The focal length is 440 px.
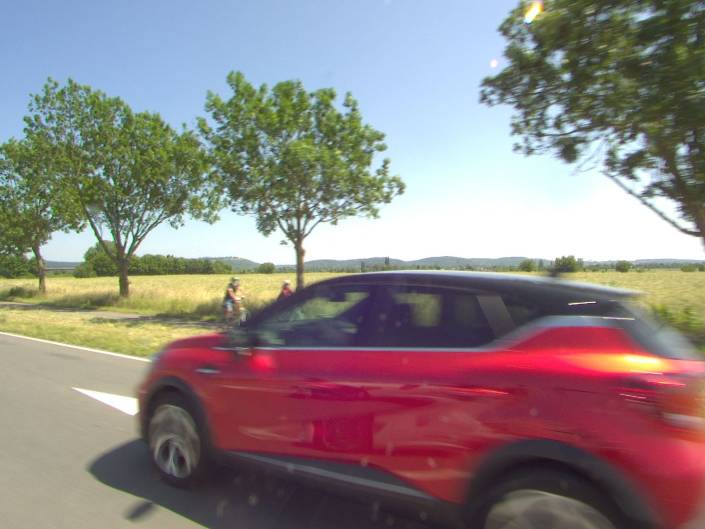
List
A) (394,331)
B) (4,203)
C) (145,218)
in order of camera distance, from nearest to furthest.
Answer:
(394,331), (145,218), (4,203)

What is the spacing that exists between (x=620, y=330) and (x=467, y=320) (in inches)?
28.0

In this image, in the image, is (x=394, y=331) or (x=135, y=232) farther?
(x=135, y=232)

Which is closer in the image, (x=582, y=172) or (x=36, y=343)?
(x=36, y=343)

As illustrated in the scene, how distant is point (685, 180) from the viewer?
1049cm

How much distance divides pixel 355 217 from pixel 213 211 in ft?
48.7

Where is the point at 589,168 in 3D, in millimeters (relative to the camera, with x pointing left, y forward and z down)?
(-7305, 13501, -2835)

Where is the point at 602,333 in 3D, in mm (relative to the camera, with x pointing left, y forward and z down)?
(-1201, 2078, 317)

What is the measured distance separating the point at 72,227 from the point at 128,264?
16304mm

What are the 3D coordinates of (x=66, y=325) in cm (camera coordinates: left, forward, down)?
(902, 1429, 187)

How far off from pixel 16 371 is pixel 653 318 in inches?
355

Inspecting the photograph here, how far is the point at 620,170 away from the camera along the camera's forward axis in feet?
40.3

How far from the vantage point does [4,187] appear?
3395 cm

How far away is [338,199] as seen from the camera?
18.6 meters

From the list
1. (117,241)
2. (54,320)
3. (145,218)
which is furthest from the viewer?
(117,241)

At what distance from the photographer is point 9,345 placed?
1026 cm

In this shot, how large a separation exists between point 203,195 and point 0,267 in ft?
104

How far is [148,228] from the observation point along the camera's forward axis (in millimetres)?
27921

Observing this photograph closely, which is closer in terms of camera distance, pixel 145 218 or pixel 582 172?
pixel 582 172

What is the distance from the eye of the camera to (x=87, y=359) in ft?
28.5

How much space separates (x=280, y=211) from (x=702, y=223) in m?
15.2

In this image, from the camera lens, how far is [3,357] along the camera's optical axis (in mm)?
8764

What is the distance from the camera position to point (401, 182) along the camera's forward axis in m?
20.0
